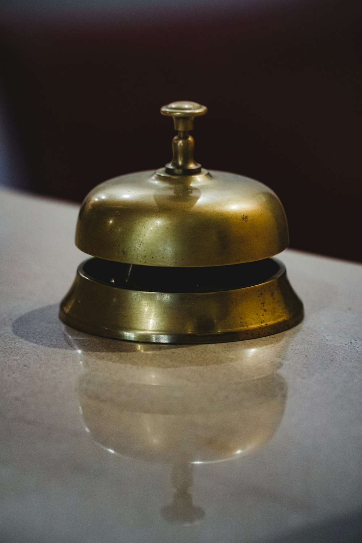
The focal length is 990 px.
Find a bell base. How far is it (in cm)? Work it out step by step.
Pixel: (182, 310)
Edge pixels: (59, 312), (302, 310)
Span in pixels = sqrt((302 - 59)**2 + (312 - 310)**2) = 243 px
Actual span ~ 8.3 cm
Distance = focal length * actual span / span in pixels = 990 * 8.3 / 243 = 33.8 cm
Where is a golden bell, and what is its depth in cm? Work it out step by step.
Pixel: (181, 255)
Edge pixels: (81, 249), (286, 246)
Span in pixels = sqrt((286 - 81)**2 + (249 - 246)**2) = 205 px
Actual span ~ 7.0 cm
Distance = focal length * actual span / span in pixels = 990 * 7.0 / 205 = 33.8 cm
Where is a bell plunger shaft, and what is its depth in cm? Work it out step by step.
Pixel: (183, 137)
Edge pixels: (182, 175), (184, 101)
Span in pixels = sqrt((184 - 182)**2 + (175 - 101)**2) = 74 px
Actual span ~ 2.6 cm
Distance = focal length * actual span / span in pixels = 990 * 2.6 / 74 = 34.8 cm
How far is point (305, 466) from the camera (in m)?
0.275
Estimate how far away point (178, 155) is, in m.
0.354
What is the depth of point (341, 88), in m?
0.459
